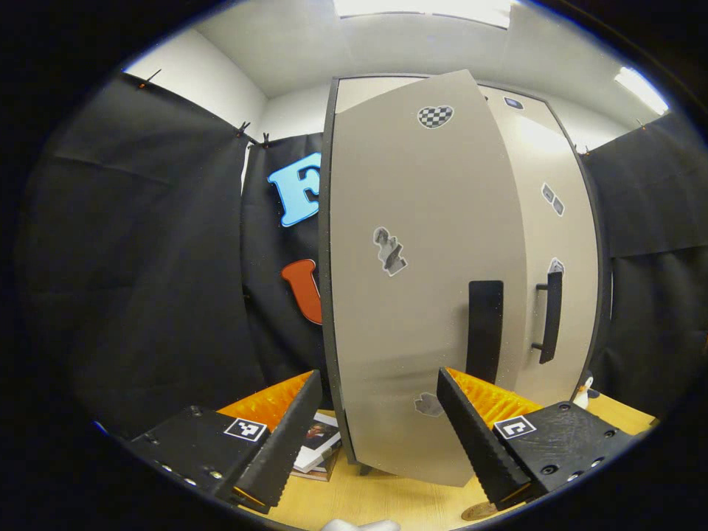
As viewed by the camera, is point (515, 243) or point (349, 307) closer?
point (515, 243)

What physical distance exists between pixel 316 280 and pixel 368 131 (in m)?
0.74

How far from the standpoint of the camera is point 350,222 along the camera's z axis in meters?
0.32

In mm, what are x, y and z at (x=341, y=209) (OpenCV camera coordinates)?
(-18, -88, 327)

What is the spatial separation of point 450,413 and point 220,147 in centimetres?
107.7

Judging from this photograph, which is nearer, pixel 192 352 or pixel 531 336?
pixel 531 336

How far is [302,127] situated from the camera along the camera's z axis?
1309 millimetres

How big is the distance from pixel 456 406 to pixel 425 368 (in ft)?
0.56

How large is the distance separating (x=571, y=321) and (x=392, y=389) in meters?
0.28

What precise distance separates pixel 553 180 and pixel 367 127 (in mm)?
282

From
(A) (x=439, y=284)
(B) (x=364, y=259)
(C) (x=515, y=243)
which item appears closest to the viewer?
(C) (x=515, y=243)

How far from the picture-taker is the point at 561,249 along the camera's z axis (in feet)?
0.70

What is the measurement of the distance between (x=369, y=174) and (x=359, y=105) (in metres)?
0.16

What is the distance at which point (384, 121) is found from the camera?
281mm

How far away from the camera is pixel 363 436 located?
0.32 meters

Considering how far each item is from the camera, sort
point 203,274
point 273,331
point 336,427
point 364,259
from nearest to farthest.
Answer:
point 364,259
point 336,427
point 203,274
point 273,331

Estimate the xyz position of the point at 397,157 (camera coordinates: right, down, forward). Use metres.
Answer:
(0.051, -0.156, 0.270)

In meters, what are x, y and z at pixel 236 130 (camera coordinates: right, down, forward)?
(-0.549, -0.675, 0.798)

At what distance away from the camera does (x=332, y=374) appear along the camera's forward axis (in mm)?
347

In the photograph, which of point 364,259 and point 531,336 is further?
point 364,259

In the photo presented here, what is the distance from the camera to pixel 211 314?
2.332 ft

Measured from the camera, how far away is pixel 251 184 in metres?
0.95

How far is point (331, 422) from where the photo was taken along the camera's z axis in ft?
1.91
